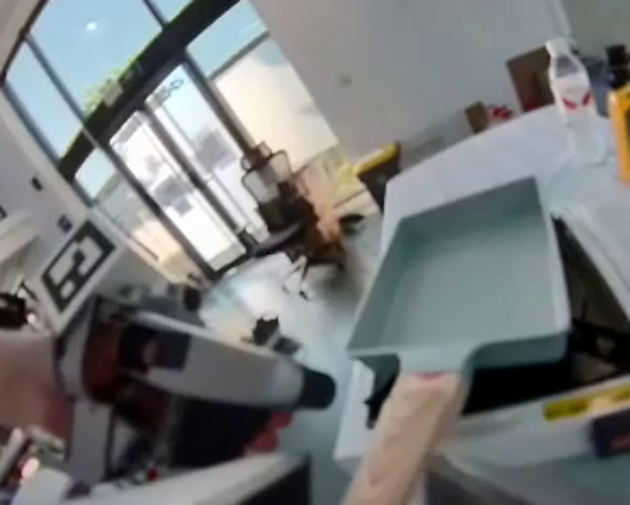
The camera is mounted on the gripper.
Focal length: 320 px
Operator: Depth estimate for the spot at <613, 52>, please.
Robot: In this image, the depth of the spot at <613, 52> is roughly 1.0 feet.
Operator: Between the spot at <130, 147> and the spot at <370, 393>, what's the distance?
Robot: The distance separating the spot at <130, 147> and the spot at <370, 393> is roughly 15.3 feet.
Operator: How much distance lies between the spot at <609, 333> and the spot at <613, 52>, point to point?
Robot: The vector from the spot at <609, 333> to the spot at <613, 52> has a length of 1.3 feet.
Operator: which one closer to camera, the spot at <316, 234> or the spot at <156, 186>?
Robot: Of the spot at <316, 234> and the spot at <156, 186>, the shallower in depth is the spot at <316, 234>.
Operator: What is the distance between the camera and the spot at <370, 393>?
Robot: The spot at <370, 393> appears at a camera distance of 0.8 feet.
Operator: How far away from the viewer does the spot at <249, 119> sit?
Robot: Looking through the camera, the spot at <249, 119> is about 11.7 feet away.
